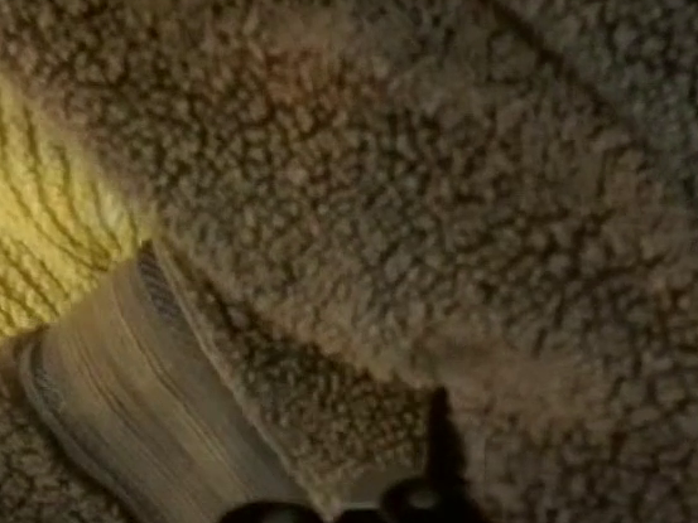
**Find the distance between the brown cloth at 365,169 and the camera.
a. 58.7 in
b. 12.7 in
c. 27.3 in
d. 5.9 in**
d

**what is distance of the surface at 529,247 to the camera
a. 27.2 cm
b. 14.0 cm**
b

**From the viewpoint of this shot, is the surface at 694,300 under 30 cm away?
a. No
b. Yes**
b

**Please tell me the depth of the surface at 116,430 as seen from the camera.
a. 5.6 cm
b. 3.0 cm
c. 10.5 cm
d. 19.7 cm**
d

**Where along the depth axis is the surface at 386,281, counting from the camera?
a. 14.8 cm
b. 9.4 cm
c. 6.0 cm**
a

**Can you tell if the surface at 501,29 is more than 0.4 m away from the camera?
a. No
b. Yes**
a

